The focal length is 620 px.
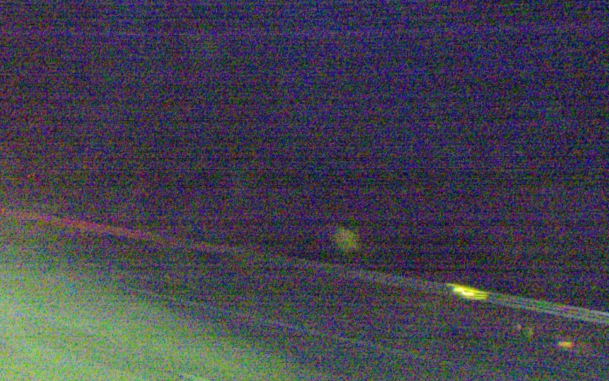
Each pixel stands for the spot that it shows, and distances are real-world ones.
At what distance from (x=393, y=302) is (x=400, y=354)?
10.2 metres

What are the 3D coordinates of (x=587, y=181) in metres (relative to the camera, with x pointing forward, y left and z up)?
(26.05, -10.48, 0.31)

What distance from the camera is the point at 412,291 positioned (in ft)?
61.9

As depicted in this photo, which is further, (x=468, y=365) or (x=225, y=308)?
(x=225, y=308)

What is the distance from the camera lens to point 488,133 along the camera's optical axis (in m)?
46.0

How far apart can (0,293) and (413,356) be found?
18.7ft

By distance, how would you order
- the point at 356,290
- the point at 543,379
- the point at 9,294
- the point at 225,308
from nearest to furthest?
the point at 9,294, the point at 543,379, the point at 225,308, the point at 356,290

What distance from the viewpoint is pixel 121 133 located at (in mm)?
32183

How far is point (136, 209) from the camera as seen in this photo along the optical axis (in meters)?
32.8

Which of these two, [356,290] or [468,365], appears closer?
[468,365]

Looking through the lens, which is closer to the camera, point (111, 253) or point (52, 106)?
point (111, 253)

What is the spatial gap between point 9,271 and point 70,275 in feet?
3.74

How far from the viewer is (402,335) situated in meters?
11.1

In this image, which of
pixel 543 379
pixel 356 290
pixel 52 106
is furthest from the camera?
pixel 52 106

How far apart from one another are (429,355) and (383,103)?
2027 cm

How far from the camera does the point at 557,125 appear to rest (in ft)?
135

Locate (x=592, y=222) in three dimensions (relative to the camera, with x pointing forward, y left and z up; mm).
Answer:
(27228, -11145, -1236)

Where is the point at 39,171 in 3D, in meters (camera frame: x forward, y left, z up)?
(34.97, 15.68, 1.10)

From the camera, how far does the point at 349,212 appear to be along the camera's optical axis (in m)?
28.0

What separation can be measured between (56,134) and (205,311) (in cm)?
2854

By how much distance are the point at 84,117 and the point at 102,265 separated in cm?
1873

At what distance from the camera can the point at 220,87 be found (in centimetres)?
3364

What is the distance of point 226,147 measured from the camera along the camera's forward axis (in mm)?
30042
